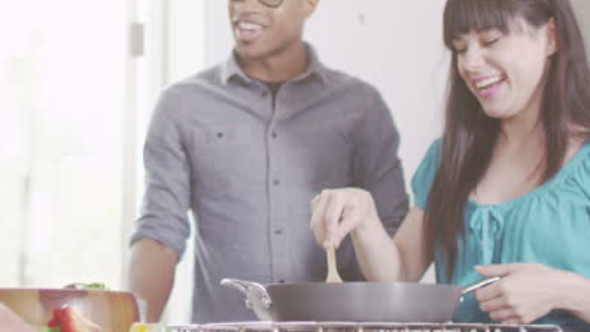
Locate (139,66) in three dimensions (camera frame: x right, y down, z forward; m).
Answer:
(-0.41, -0.26, 2.77)

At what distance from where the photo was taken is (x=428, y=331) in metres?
0.97

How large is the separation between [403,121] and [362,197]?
1.34 meters

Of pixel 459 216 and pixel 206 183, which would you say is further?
pixel 206 183

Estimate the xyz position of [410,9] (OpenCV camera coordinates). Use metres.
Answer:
(0.31, -0.42, 2.88)

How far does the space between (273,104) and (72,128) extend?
58cm

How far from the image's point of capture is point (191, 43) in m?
2.67

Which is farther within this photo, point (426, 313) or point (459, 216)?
point (459, 216)

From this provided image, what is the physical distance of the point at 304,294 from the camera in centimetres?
94

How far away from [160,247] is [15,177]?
460 mm

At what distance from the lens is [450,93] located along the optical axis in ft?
5.49

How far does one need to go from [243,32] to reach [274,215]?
47cm

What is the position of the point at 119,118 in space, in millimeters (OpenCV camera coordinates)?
(-459, -125, 2746)

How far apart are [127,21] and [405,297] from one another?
1996 mm

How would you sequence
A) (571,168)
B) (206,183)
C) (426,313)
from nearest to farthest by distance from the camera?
(426,313) < (571,168) < (206,183)

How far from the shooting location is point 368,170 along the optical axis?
250 centimetres

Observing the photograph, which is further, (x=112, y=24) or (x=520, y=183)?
(x=112, y=24)

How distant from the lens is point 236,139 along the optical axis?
7.86 ft

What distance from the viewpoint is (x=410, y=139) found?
2805 mm

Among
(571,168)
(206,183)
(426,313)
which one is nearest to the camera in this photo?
(426,313)

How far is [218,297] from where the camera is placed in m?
2.38

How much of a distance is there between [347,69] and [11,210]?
0.93 m

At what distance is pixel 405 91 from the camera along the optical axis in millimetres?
2824
